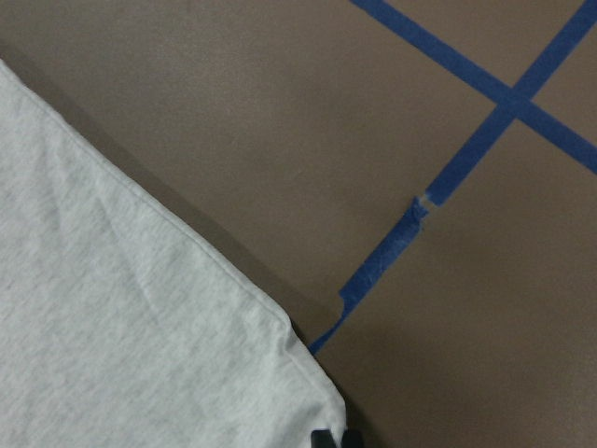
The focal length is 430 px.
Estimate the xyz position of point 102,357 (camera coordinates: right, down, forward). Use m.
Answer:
(-0.094, 0.064, 0.205)

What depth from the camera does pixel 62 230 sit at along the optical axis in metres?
0.218

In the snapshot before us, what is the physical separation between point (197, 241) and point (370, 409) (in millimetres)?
108

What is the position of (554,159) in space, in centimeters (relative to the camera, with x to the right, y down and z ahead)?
(11.3, -2.8, 19.1)

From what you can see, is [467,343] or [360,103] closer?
[467,343]

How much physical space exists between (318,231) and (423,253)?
48 millimetres

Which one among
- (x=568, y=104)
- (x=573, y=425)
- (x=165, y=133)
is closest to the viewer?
(x=573, y=425)

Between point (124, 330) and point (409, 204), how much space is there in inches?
5.76

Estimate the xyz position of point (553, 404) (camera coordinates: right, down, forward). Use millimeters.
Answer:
(104, 74, 176)

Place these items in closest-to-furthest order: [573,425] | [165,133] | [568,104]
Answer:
[573,425]
[568,104]
[165,133]

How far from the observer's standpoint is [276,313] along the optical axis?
19.3 cm

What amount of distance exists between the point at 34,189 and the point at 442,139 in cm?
20.7

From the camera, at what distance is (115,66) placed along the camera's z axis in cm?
23.2

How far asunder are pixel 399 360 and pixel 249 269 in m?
0.079

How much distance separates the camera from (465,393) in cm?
18.1

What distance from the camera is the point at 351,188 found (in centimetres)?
20.2

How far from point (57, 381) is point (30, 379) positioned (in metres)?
0.015

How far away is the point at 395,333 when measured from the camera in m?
0.189

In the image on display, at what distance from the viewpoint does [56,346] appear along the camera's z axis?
20.9 cm

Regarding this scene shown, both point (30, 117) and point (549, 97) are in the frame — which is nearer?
point (549, 97)

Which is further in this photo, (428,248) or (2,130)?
(2,130)

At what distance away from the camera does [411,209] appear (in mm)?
196

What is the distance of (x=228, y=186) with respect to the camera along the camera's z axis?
0.211m
